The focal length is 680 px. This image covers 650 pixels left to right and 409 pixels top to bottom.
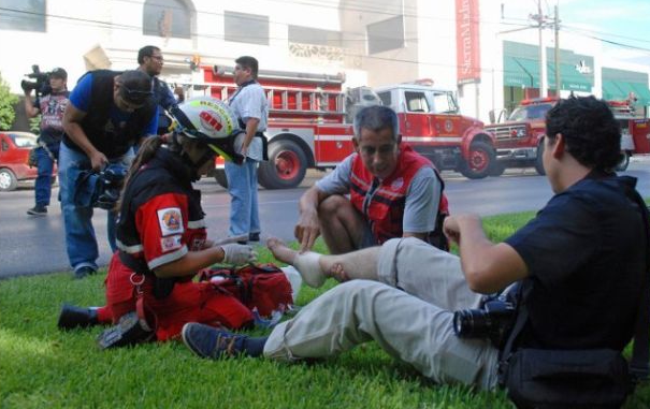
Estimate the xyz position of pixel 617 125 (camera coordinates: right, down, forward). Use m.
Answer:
(0.92, -0.25, 2.12)

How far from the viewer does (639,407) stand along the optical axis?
2.31m

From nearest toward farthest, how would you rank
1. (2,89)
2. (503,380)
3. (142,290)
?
1. (503,380)
2. (142,290)
3. (2,89)

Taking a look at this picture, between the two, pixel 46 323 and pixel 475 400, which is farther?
pixel 46 323

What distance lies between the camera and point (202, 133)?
309 centimetres

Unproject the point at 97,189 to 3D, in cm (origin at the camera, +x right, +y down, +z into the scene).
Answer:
(-160, -11, 484)

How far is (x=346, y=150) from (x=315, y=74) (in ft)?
6.30

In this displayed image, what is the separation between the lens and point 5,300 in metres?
4.33

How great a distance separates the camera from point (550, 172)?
220 centimetres

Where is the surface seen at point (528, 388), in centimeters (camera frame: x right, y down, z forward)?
(61, 55, 205)

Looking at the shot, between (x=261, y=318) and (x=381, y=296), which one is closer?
(x=381, y=296)

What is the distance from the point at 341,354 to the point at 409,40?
88.1ft

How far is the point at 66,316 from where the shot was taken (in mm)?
3589

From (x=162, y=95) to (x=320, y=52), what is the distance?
23499 millimetres

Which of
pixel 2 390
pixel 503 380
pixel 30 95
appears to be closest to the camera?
pixel 503 380

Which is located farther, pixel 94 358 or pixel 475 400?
pixel 94 358

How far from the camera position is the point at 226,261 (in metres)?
3.21

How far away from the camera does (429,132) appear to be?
16843 mm

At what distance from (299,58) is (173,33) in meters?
5.64

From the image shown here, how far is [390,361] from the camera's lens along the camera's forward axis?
2904mm

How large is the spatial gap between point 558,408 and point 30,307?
3194mm

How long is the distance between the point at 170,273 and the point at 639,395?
6.35ft

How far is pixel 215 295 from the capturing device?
346 cm
